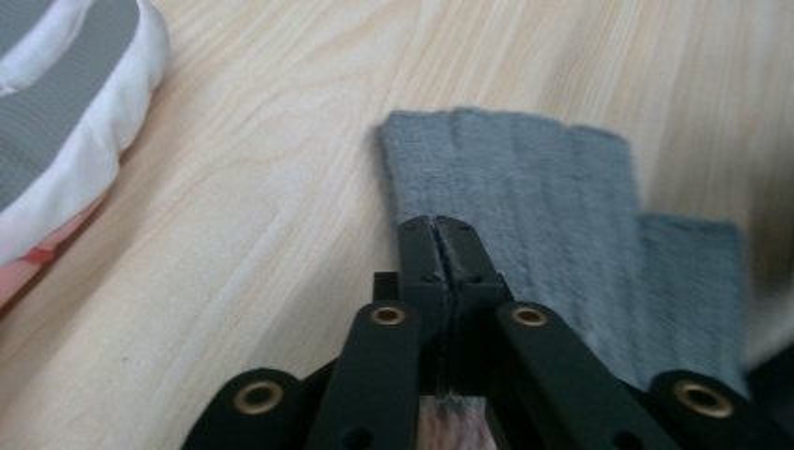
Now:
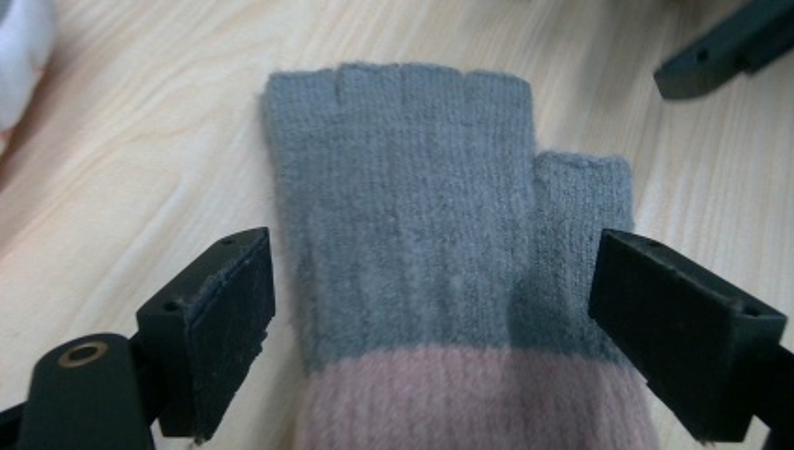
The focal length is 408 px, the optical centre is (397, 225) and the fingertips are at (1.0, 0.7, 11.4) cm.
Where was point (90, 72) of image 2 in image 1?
[187, 93]
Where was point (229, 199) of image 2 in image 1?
[327, 231]
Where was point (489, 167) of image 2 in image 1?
[603, 224]
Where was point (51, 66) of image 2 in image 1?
[158, 88]
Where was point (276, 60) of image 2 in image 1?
[366, 92]
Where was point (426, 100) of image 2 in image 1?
[537, 150]
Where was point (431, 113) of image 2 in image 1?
[544, 164]
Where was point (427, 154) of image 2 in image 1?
[546, 206]
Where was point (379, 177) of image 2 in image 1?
[505, 225]
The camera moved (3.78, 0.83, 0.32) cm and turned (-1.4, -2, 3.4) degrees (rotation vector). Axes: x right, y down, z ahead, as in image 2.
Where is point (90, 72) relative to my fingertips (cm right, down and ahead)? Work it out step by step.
Same point in image 1: (187, 93)
Lens distortion: small
Corrected for the turn = (187, 93) rotated by (1.4, 2, -3.4) degrees = (196, 97)
Parallax in x = 196 - 90 = 106 px
Pixels from centre = 196 - 397 = -201 px
Depth = (focal length · move right - pixels from centre · move ahead) / parallax = (408 · 3.78 - (-201) · 0.32) / 106 = (1542.24 - (-64.32)) / 106 = 1606.56 / 106 = 15.2 cm
Right of the camera = (x - centre x) · depth / focal length = (90 - 397) · 15.2 / 408 = -11.4 cm
Down from the camera = (y - centre y) · depth / focal length = (72 - 225) · 15.2 / 408 = -5.7 cm
Offset = (right, down, depth) - fingertips = (-11.4, -5.7, 15.2) - (1.0, 0.7, 11.4) = (-12.4, -6.4, 3.8) cm
Between the fingers? no
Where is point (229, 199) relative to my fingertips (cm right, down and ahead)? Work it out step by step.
Same point in image 1: (327, 231)
Lens distortion: small
Corrected for the turn = (327, 231) rotated by (1.4, 2, -3.4) degrees = (342, 225)
Parallax in x = 342 - 229 = 113 px
Pixels from centre = 342 - 397 = -55 px
Depth = (focal length · move right - pixels from centre · move ahead) / parallax = (408 · 3.78 - (-55) · 0.32) / 113 = (1542.24 - (-17.6)) / 113 = 1559.84 / 113 = 13.8 cm
Right of the camera = (x - centre x) · depth / focal length = (229 - 397) · 13.8 / 408 = -5.7 cm
Down from the camera = (y - centre y) · depth / focal length = (199 - 225) · 13.8 / 408 = -0.9 cm
Offset = (right, down, depth) - fingertips = (-5.7, -0.9, 13.8) - (1.0, 0.7, 11.4) = (-6.7, -1.6, 2.4) cm
Between the fingers? no
